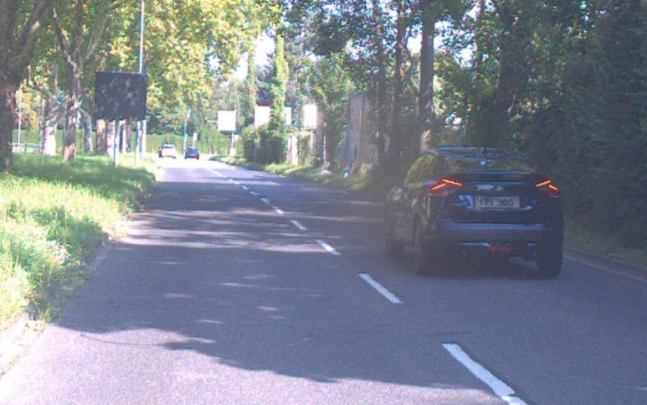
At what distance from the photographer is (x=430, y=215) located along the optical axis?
1604 centimetres

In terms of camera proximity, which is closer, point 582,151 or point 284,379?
point 284,379

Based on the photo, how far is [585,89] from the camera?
22.2 m

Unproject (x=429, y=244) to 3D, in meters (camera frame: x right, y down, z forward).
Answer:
(1.28, 0.48, 16.51)

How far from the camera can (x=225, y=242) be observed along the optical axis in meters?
21.8

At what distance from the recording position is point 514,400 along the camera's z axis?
29.3 feet

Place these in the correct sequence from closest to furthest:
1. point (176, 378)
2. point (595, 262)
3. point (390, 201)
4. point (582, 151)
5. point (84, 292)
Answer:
1. point (176, 378)
2. point (84, 292)
3. point (595, 262)
4. point (582, 151)
5. point (390, 201)

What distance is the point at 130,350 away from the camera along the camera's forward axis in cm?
1045

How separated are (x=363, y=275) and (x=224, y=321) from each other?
468 cm

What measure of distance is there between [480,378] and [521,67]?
668 inches

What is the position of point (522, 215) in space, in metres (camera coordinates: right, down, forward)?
(2.28, 0.14, 15.75)

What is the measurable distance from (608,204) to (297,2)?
88.5 ft

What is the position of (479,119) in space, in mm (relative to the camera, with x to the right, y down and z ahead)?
(3715, -1901, 32588)

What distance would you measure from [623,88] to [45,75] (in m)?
59.3

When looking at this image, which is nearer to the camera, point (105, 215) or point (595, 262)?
point (595, 262)

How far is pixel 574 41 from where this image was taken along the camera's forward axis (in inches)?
910

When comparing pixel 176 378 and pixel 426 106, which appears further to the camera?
pixel 426 106

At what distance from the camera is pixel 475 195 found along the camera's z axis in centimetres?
1579

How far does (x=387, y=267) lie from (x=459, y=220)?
8.21 ft

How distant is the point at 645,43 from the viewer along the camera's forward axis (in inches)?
745

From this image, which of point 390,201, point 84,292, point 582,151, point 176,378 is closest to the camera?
point 176,378

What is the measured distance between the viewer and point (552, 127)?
2428 cm

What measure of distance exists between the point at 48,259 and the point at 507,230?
527 cm
